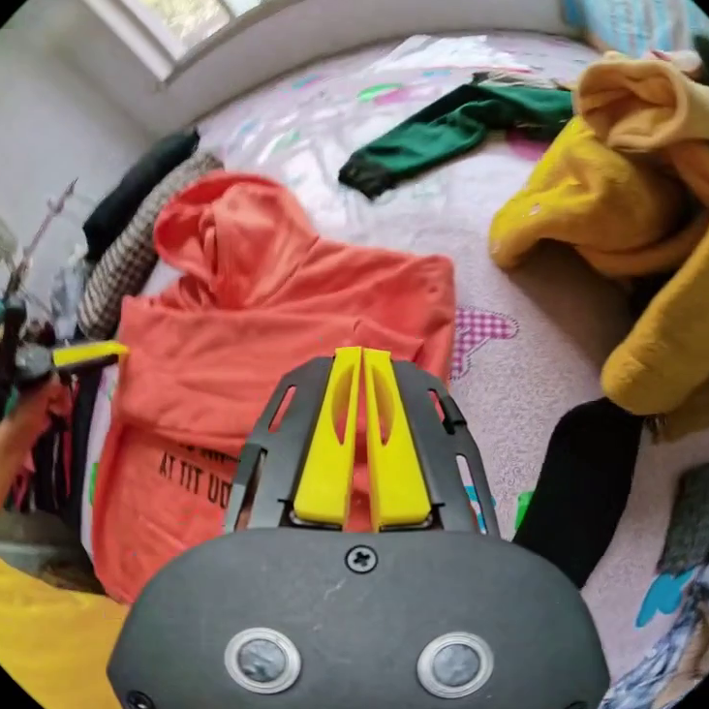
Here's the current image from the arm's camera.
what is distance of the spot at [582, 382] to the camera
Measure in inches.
Somewhere near 7.5 inches.
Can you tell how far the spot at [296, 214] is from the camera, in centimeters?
The camera is 33.2 centimeters from the spot at [296, 214].
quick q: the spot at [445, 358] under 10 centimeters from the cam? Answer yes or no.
No.
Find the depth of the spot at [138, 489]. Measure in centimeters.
About 30.2 centimeters.
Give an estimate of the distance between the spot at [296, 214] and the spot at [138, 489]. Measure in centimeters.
About 46.7 centimeters.
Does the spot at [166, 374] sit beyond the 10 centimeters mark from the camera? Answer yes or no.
Yes.
